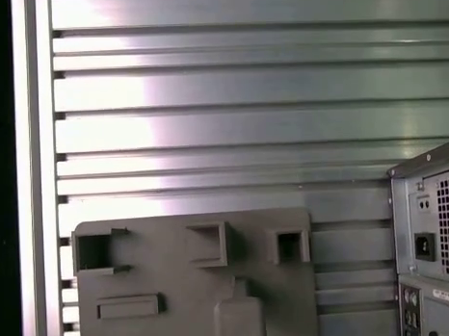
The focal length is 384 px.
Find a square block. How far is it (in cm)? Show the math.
Position in the image: (239, 325)
Edges: (215, 328), (264, 323)
Size in the image = √((264 - 215)² + (328 - 323)²) = 49 px
True size ≈ 2.8 cm
Depth = focal length · true size / size in the image = 384 · 2.8 / 49 = 21.9 cm
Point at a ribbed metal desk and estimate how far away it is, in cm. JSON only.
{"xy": [247, 110], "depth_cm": 36.8}
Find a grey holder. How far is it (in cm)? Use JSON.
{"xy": [178, 283], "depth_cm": 35.1}
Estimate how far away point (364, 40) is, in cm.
37.7
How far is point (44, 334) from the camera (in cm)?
35.3
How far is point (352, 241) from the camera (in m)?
0.369
